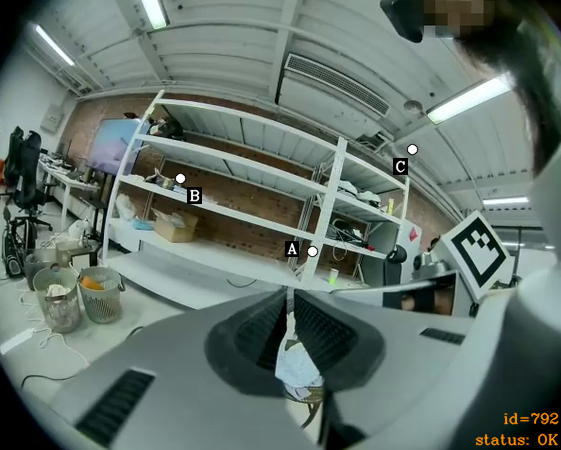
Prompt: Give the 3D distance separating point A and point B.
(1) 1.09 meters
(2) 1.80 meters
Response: (2)

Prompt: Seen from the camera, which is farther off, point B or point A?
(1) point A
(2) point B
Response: (2)

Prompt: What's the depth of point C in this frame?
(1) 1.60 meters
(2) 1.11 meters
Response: (1)

